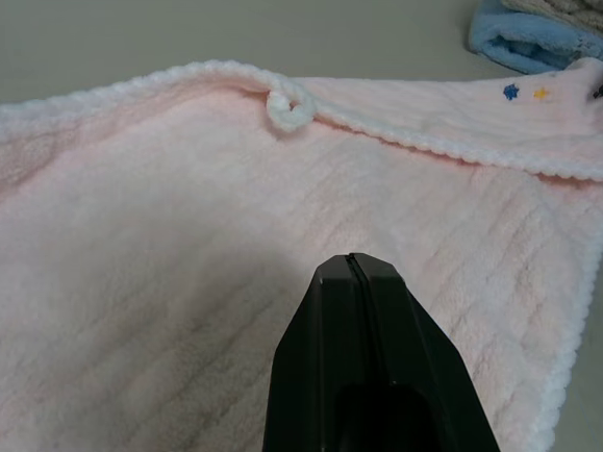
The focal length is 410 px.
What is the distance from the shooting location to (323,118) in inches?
8.17

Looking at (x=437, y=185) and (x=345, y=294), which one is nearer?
(x=345, y=294)

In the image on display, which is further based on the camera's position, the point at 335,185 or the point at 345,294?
the point at 335,185

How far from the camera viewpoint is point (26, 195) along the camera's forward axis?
0.457 ft

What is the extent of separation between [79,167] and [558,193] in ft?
0.753

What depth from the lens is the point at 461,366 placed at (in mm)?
64

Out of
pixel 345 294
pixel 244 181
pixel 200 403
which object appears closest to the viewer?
pixel 345 294

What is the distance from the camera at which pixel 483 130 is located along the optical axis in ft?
0.806

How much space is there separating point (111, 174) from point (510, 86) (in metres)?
0.252

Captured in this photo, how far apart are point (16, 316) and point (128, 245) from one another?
0.123 ft

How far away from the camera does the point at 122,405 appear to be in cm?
10.7

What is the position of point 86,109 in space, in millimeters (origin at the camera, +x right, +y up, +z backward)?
(-80, 43, -153)

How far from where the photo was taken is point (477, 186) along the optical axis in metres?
0.205

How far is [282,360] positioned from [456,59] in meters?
0.344

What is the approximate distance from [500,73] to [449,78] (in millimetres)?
63

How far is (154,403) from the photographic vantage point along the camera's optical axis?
0.356 ft

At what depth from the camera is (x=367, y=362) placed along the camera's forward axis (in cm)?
6.2

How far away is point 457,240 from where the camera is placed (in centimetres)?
17.6

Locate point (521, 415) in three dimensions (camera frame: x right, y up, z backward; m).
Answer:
(0.070, -0.061, -0.128)

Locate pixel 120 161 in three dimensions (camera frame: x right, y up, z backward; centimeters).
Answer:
(-7.1, 2.5, -16.1)

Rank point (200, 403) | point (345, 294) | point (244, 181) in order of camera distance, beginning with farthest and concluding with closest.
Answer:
point (244, 181), point (200, 403), point (345, 294)

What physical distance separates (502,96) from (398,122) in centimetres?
9.4

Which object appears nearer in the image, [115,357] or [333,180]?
[115,357]
